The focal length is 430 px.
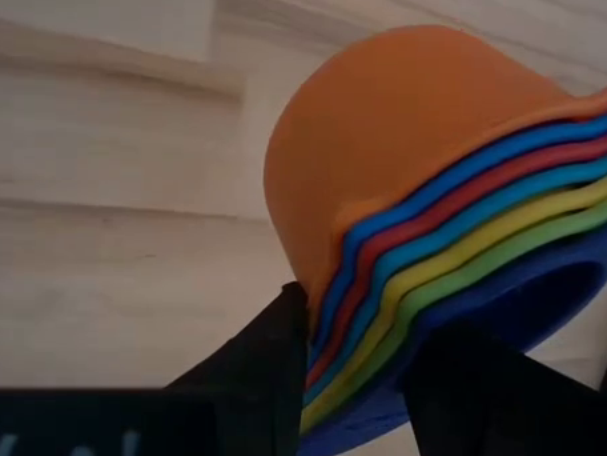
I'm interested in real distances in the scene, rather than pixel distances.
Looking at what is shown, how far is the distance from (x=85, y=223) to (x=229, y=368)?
0.23m

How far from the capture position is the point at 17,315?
26.2 cm

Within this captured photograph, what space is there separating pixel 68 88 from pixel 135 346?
6.60 inches

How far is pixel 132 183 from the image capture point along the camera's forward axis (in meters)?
0.26

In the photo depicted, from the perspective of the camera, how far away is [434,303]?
2.94 inches

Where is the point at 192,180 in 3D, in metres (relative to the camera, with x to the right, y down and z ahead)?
(-0.071, -0.030, 0.277)

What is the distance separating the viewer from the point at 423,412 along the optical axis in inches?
3.19

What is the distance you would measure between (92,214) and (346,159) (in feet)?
0.73

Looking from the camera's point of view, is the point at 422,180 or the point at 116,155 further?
the point at 116,155

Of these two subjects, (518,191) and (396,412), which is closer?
(518,191)

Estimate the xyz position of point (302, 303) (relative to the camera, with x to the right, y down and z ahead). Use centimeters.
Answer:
(0.0, 1.6, 9.3)

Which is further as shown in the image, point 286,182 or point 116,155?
point 116,155

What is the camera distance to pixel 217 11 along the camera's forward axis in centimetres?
25.3

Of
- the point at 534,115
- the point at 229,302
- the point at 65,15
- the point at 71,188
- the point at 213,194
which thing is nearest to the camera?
the point at 534,115

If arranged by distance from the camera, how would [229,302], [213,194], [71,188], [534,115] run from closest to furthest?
[534,115], [71,188], [213,194], [229,302]

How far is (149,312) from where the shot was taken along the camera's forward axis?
29.3 cm

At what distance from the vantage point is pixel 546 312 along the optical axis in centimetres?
10.6

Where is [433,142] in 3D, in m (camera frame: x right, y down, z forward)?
(0.023, -0.015, 0.076)

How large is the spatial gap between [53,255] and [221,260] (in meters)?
0.10

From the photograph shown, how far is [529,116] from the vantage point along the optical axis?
0.07m

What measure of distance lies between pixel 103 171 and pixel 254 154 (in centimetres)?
9.3

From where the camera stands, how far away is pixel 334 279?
81 mm

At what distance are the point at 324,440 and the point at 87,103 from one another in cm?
22.3
